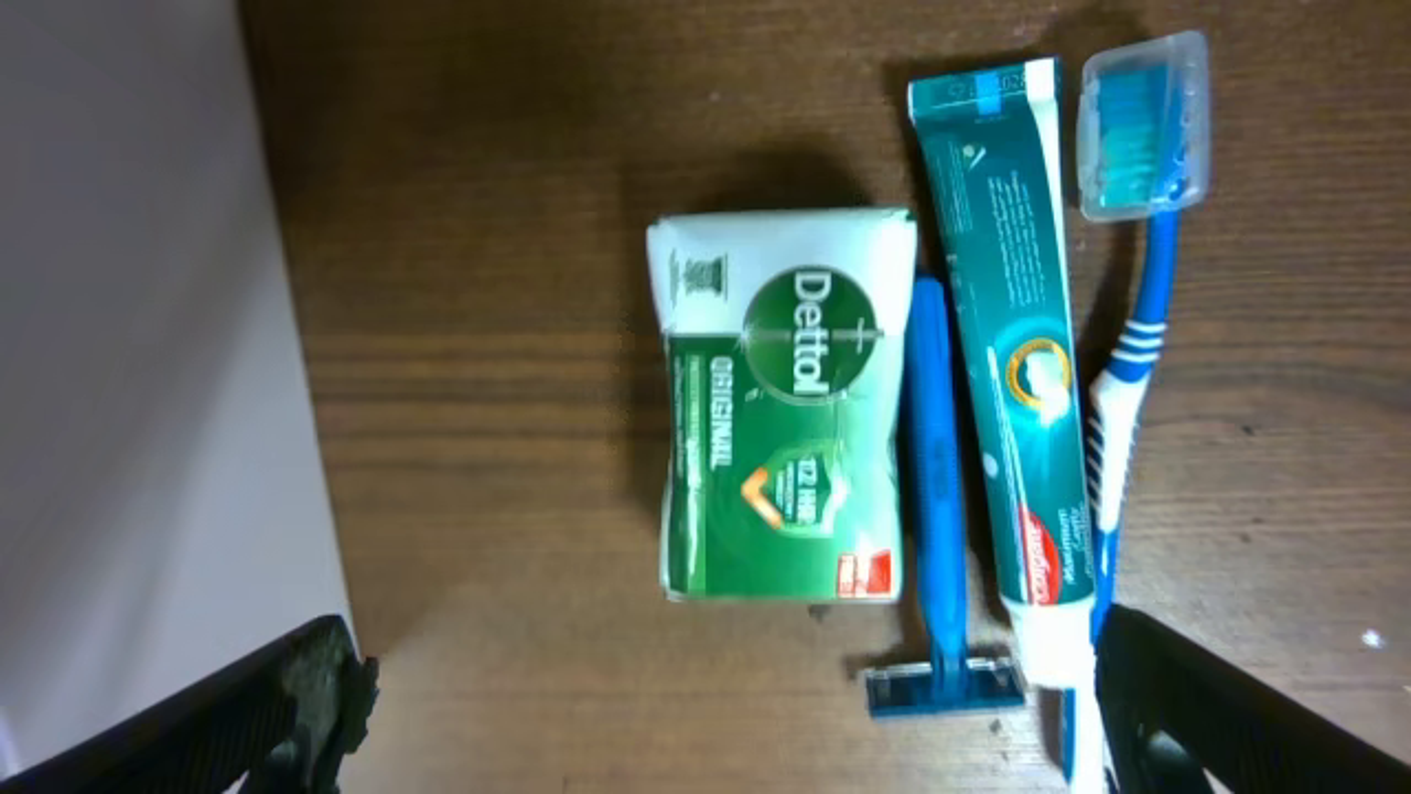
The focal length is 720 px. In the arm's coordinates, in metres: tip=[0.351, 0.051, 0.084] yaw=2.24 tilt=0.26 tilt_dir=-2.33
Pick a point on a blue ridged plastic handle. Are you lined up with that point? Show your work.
Blue ridged plastic handle: pixel (929, 327)
Going straight down, the gripper lands at: (711, 507)
Error right in the picture: about 0.050 m
Error up in the picture: about 0.039 m
Picture right, in the arm's axes = (cos(yaw), sin(yaw)) = (cos(2.24), sin(2.24)) = (-0.620, 0.784)
Picture up, in the arm's axes = (-sin(yaw), cos(yaw)) = (-0.784, -0.620)
Move = error right * picture right + error up * picture up = 0.050 * (-0.620, 0.784) + 0.039 * (-0.784, -0.620) = (-0.062, 0.015) m
Target = tip + move = (0.351, 0.051) + (-0.062, 0.015) = (0.289, 0.066) m
Distance to move = sqrt((-0.062)^2 + 0.015^2) = 0.064 m
Lined up (within 0.02 m)? 0.064 >= 0.02, so no
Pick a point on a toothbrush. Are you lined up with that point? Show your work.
Toothbrush: pixel (1143, 111)
Going straight down, the gripper lands at: (711, 507)
Error right in the picture: about 0.091 m
Error up in the picture: about 0.085 m
Picture right, in the arm's axes = (cos(yaw), sin(yaw)) = (cos(2.24), sin(2.24)) = (-0.620, 0.784)
Picture up, in the arm's axes = (-sin(yaw), cos(yaw)) = (-0.784, -0.620)
Move = error right * picture right + error up * picture up = 0.091 * (-0.620, 0.784) + 0.085 * (-0.784, -0.620) = (-0.123, 0.019) m
Target = tip + move = (0.351, 0.051) + (-0.123, 0.019) = (0.228, 0.070) m
Distance to move = sqrt((-0.123)^2 + 0.019^2) = 0.124 m
Lined up (within 0.02 m)? 0.124 >= 0.02, so no
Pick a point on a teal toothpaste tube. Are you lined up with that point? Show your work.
Teal toothpaste tube: pixel (982, 111)
Going straight down, the gripper lands at: (711, 507)
Error right in the picture: about 0.060 m
Error up in the picture: about 0.086 m
Picture right, in the arm's axes = (cos(yaw), sin(yaw)) = (cos(2.24), sin(2.24)) = (-0.620, 0.784)
Picture up, in the arm's axes = (-sin(yaw), cos(yaw)) = (-0.784, -0.620)
Move = error right * picture right + error up * picture up = 0.060 * (-0.620, 0.784) + 0.086 * (-0.784, -0.620) = (-0.105, -0.006) m
Target = tip + move = (0.351, 0.051) + (-0.105, -0.006) = (0.246, 0.045) m
Distance to move = sqrt((-0.105)^2 + (-0.006)^2) = 0.105 m
Lined up (within 0.02 m)? 0.105 >= 0.02, so no
